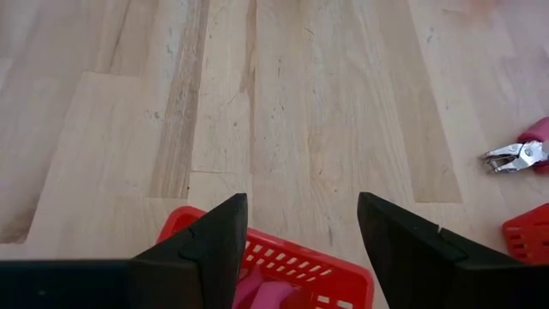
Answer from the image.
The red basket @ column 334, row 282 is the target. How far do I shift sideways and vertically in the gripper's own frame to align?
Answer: 0.9 inches to the right, 2.7 inches down
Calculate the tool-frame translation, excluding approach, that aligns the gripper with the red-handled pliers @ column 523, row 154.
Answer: 8.7 inches to the right, 1.4 inches down
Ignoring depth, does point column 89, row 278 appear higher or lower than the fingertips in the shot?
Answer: Lower
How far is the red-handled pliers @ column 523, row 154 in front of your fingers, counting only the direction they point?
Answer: Approximately 5.8 inches
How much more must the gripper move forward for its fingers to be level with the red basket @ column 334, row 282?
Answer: Approximately 1.1 inches
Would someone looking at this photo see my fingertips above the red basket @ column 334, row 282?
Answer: Yes
